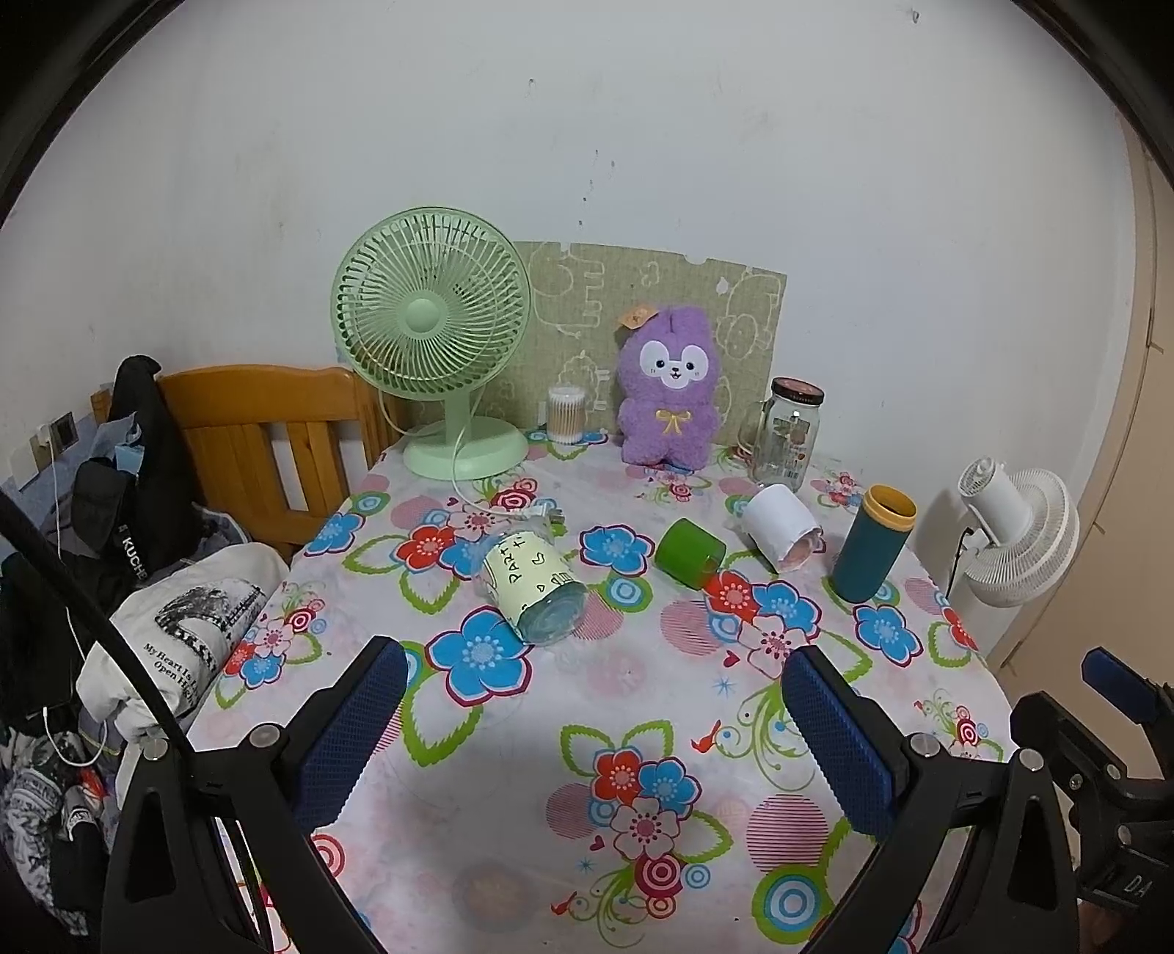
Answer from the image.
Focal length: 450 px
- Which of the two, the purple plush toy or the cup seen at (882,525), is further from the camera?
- The purple plush toy, by depth.
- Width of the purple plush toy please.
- It's about 12.1 cm across.
